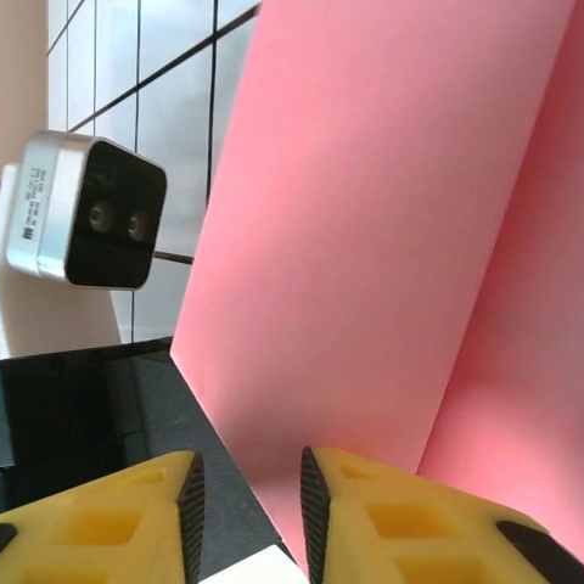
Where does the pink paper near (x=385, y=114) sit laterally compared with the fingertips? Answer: 2.5 centimeters to the right
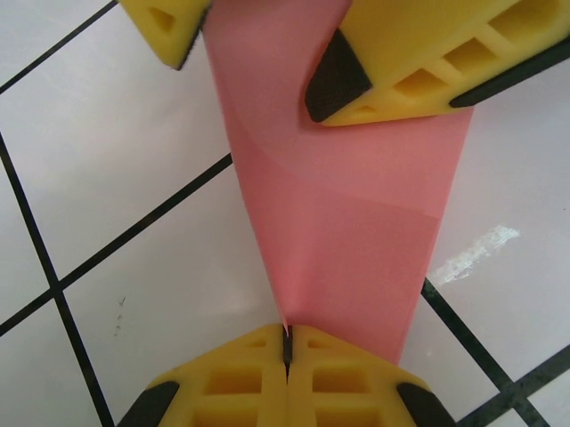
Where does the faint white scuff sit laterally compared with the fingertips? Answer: 4.5 centimeters to the right
